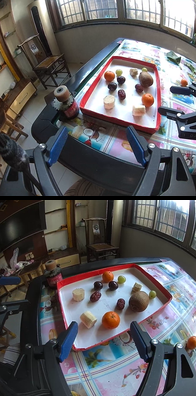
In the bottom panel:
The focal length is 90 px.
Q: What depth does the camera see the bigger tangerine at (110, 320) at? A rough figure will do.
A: Around 17cm
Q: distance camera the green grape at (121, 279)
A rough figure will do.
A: Around 28cm
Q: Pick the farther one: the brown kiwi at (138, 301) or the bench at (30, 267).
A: The bench
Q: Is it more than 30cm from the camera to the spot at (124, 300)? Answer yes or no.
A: No
